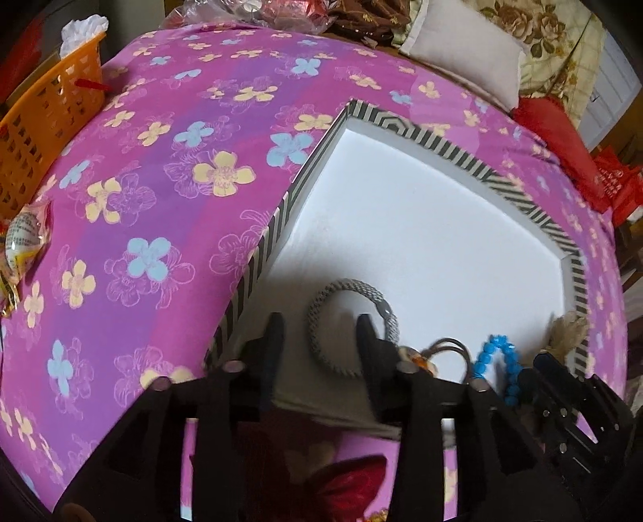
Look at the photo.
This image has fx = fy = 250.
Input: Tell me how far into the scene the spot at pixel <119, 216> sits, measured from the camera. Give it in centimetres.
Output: 14.5 cm
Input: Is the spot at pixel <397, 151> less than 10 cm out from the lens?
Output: No
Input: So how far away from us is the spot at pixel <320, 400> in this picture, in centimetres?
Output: 12.4 cm
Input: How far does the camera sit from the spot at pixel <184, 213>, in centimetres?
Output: 15.7 cm
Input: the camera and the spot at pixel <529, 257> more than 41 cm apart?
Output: No
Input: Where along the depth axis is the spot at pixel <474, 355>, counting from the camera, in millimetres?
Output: 147 mm
